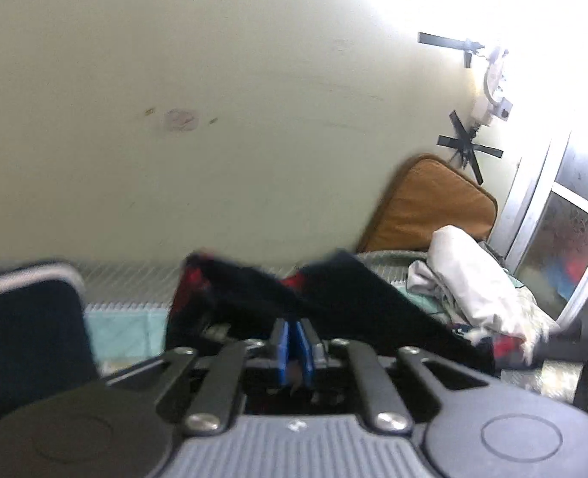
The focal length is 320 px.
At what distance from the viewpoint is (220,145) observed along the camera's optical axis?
14.37 inches

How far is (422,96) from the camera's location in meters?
0.438

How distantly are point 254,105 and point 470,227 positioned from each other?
53.2 centimetres

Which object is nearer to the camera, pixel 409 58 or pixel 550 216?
pixel 409 58

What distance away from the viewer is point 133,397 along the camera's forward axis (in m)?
0.061

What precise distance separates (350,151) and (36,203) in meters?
0.430

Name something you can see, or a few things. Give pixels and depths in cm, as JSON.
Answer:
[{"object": "pale wall", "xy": [203, 108], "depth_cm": 33.5}, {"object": "patterned bedspread", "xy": [127, 288], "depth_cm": 35.1}, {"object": "orange cushion", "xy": [430, 206], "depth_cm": 54.1}]

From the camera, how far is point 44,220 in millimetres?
309

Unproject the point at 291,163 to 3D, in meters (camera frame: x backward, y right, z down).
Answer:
(-0.414, -0.003, -0.100)

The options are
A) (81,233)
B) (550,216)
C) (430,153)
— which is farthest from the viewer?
(550,216)

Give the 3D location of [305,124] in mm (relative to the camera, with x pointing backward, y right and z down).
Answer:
(-393, 14, -148)

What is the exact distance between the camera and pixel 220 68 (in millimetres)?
318

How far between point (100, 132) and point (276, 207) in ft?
0.828

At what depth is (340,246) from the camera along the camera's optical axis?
1.716 ft

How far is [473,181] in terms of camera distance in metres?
0.574

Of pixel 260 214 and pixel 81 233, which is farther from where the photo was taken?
pixel 260 214

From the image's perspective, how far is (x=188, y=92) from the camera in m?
0.319

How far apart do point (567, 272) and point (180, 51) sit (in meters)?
0.948
